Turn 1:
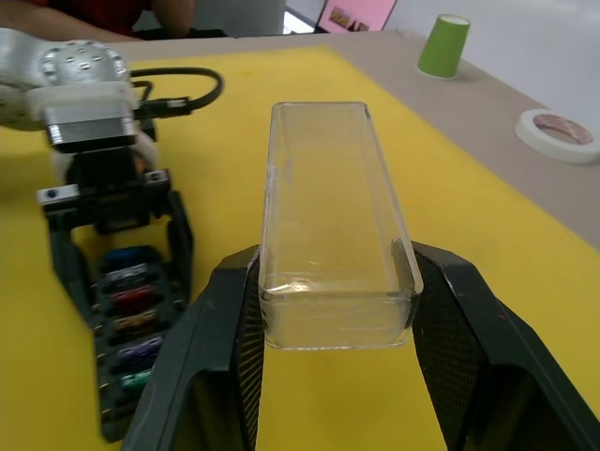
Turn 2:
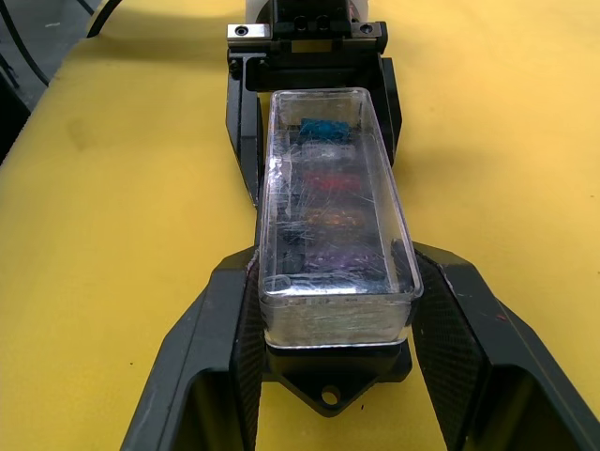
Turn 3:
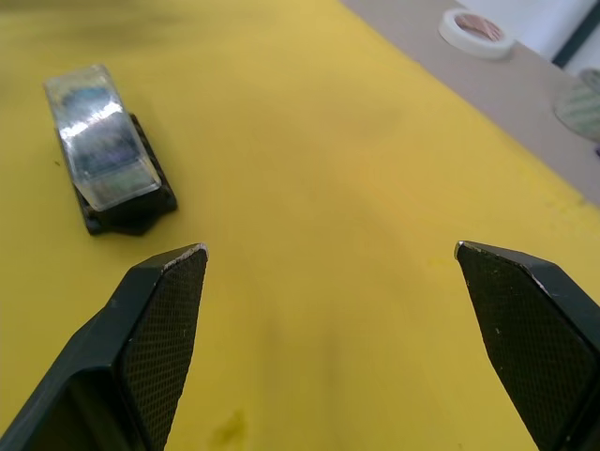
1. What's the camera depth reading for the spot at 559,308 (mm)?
Roughly 64 millimeters.
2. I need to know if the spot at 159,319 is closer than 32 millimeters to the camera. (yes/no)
No.
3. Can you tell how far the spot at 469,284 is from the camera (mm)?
Roughly 99 millimeters.
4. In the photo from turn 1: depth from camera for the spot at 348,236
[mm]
Roughly 95 millimeters.
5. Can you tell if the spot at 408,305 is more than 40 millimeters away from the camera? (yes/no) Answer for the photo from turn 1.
Yes.
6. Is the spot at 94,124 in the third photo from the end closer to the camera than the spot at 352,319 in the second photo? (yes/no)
No.
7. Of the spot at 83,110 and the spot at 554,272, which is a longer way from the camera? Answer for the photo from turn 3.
The spot at 83,110.
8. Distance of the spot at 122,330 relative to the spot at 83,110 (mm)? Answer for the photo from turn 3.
Roughly 199 millimeters.
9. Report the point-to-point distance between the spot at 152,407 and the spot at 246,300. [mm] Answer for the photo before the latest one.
Roughly 24 millimeters.
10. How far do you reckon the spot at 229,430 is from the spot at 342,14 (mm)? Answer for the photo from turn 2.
Roughly 167 millimeters.
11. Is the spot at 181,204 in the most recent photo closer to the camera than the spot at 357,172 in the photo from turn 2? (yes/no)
No.
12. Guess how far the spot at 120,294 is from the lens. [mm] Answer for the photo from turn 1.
Roughly 207 millimeters.
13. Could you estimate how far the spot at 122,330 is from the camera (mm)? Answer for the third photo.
Roughly 60 millimeters.
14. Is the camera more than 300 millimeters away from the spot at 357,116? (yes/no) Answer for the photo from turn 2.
No.
